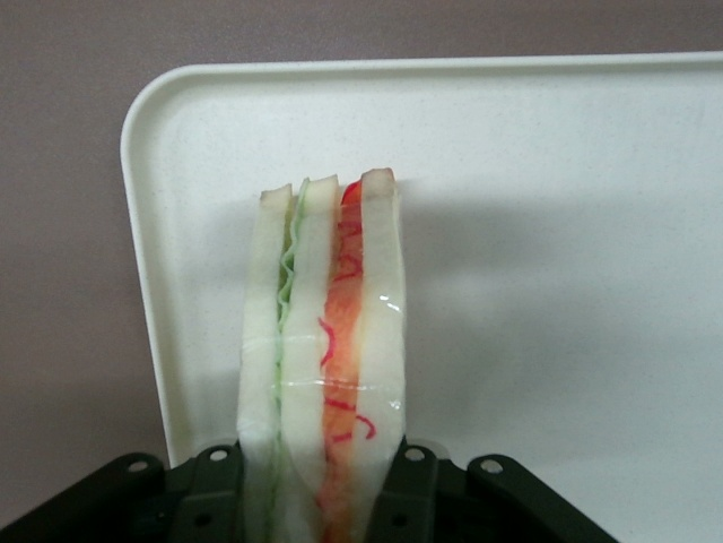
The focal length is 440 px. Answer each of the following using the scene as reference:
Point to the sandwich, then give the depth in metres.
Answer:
(327,339), 0.116 metres

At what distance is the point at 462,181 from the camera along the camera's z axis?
183 mm

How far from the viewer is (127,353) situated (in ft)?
0.668

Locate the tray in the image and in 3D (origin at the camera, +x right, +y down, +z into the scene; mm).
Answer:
[565, 225], at (86, -22, 188)

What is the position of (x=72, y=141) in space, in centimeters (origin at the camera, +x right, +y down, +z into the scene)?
(-12.1, -5.6, 18.0)

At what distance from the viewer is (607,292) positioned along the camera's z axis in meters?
0.195

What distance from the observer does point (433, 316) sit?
19.7 centimetres

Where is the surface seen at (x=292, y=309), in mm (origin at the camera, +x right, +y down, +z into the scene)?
(-20, 9, 121)

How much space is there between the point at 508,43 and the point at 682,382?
0.174 m

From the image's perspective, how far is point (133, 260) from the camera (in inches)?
7.61

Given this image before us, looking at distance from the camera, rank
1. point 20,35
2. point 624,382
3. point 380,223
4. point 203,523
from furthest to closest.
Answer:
point 624,382 → point 20,35 → point 380,223 → point 203,523

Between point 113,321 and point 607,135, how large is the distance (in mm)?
230

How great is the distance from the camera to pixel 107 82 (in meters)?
0.175

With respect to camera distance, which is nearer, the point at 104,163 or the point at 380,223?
the point at 380,223

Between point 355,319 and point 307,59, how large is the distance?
0.114 metres

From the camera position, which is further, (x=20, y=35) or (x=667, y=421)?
(x=667, y=421)

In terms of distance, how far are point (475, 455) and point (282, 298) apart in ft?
0.474

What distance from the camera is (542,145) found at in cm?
18.0

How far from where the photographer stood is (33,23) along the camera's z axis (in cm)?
16.9
